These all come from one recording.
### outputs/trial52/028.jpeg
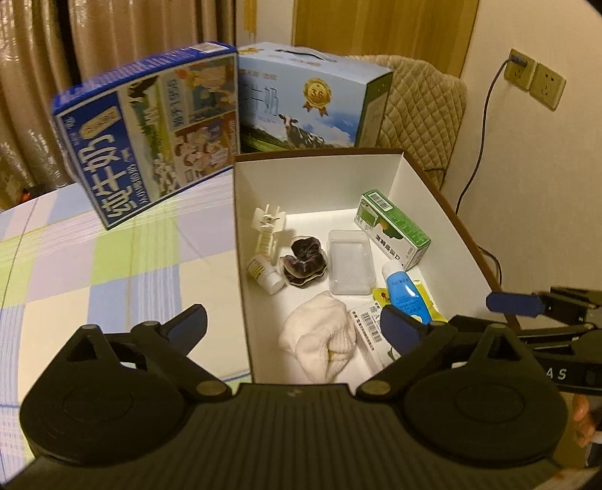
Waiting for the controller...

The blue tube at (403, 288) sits 32.5 cm from the camera.
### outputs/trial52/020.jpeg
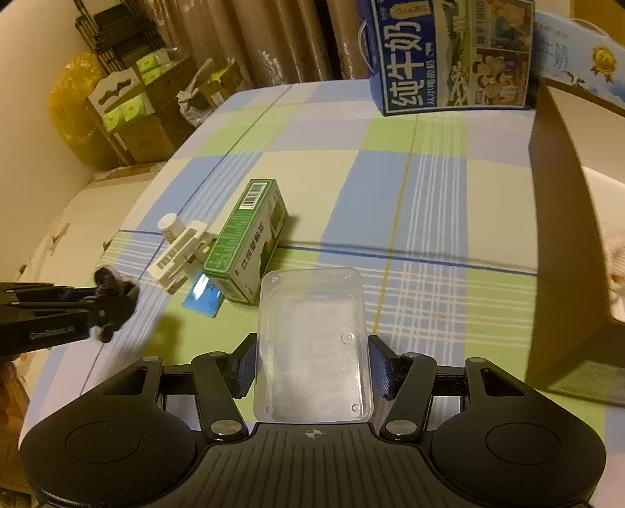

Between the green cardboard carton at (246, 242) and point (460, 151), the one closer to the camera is the green cardboard carton at (246, 242).
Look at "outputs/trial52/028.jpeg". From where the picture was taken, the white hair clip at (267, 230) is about 35.9 cm away.
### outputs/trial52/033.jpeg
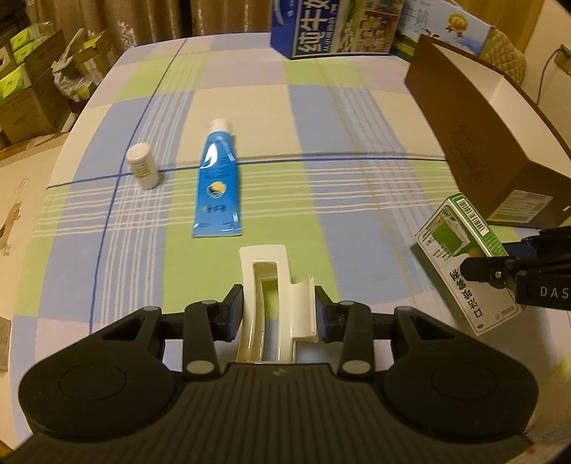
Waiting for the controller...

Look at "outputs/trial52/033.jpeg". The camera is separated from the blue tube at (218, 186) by 26.0 cm.
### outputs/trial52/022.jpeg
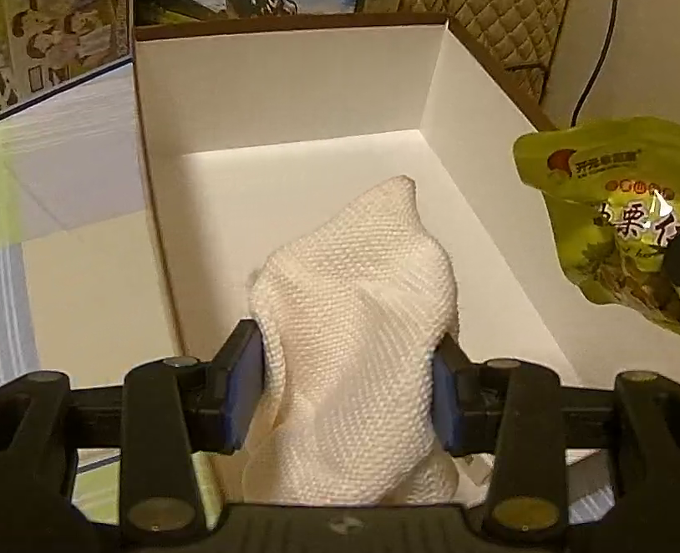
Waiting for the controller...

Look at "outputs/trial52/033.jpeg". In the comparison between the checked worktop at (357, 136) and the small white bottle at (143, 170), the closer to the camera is the small white bottle.
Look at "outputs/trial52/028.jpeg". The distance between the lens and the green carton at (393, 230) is 35.8 cm.
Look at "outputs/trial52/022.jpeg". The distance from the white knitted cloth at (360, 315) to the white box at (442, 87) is 38.6 cm.
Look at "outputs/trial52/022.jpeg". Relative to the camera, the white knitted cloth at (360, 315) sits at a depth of 14.1 cm.
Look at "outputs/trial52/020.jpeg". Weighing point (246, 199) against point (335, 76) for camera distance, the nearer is point (246, 199).
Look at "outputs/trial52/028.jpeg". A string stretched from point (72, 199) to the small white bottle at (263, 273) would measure 44.0 cm.
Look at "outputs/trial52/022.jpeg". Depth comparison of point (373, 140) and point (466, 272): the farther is point (373, 140).
